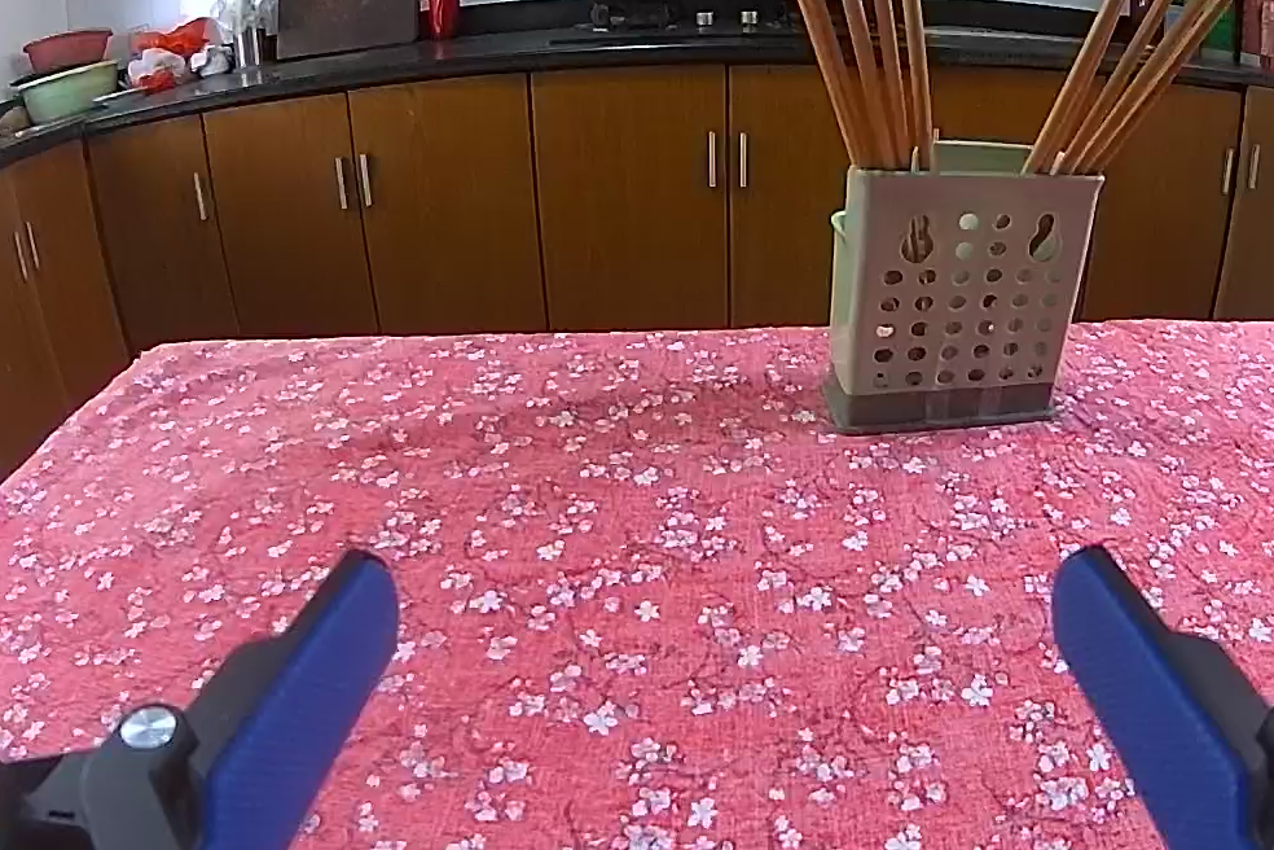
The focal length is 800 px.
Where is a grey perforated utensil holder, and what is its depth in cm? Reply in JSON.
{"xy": [960, 268], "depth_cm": 37.6}
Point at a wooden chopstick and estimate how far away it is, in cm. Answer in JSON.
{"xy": [1067, 104], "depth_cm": 33.0}
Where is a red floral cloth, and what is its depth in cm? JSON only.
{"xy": [729, 811], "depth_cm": 20.7}
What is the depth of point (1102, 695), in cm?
9.2
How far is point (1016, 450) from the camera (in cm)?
39.1
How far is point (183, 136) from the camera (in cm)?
138.7
